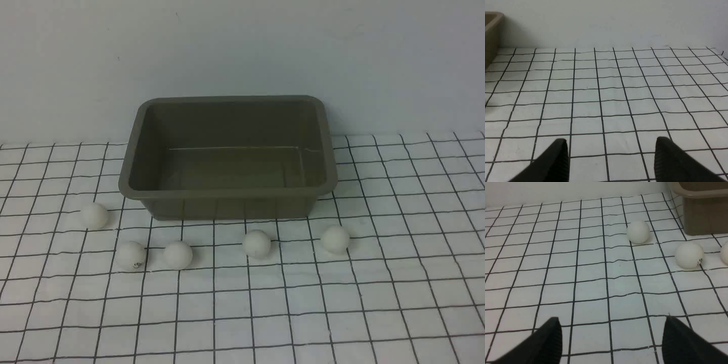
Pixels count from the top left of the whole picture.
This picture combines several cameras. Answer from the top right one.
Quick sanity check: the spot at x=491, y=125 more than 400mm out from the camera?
no
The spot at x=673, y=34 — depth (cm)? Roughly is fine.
about 58cm
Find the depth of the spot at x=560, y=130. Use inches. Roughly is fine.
about 13in
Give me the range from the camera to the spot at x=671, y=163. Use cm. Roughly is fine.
about 9cm
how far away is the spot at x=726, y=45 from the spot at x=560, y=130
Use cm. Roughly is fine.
about 49cm
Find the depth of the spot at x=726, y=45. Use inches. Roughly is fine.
about 24in
